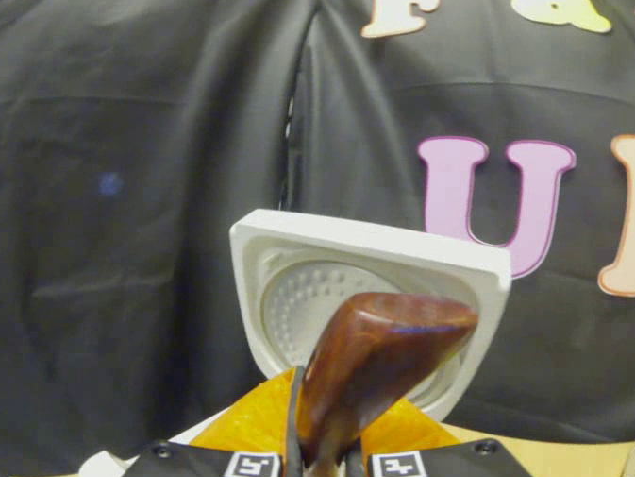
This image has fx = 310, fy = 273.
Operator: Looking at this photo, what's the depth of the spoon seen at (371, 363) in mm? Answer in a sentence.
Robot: The range from the camera to the spoon seen at (371, 363) is 57mm.
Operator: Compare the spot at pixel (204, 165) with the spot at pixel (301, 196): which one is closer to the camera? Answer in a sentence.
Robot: Of the spot at pixel (204, 165) and the spot at pixel (301, 196), nearest the camera position is the spot at pixel (204, 165).
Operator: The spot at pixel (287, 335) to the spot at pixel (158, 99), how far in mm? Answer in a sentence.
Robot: The 3D distance between the spot at pixel (287, 335) and the spot at pixel (158, 99) comes to 495mm.
